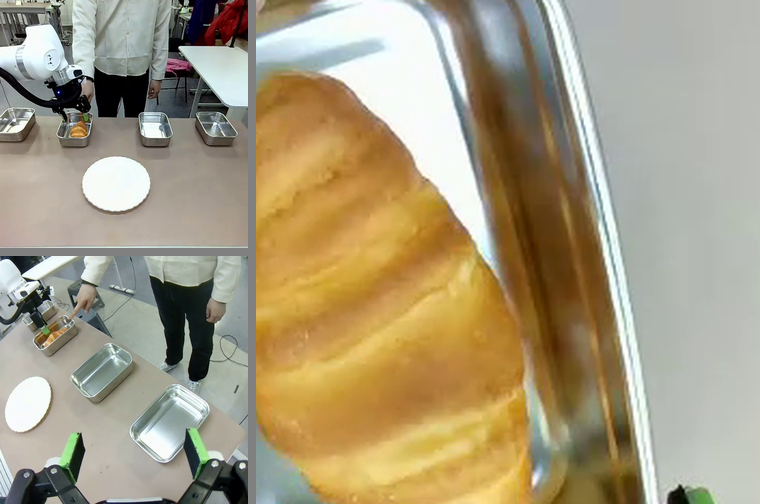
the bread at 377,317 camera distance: 0.15 m
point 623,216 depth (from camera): 0.23 m
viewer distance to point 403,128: 0.20 m
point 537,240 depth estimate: 0.20 m
